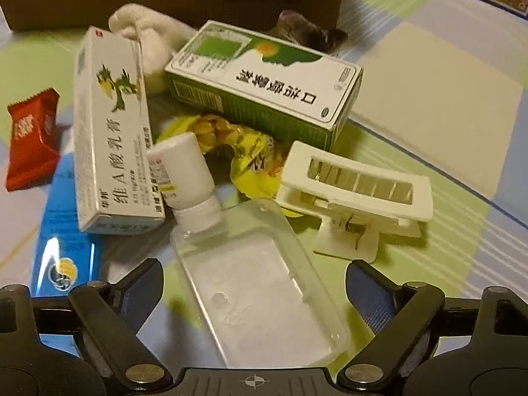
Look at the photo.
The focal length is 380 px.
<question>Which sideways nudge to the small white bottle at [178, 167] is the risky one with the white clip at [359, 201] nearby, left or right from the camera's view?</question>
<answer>right</answer>
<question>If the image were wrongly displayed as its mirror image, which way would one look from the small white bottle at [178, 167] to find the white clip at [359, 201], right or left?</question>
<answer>left</answer>
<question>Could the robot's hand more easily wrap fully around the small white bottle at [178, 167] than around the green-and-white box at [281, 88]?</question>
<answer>yes</answer>
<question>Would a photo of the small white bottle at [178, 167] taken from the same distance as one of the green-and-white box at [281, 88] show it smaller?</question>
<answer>yes</answer>
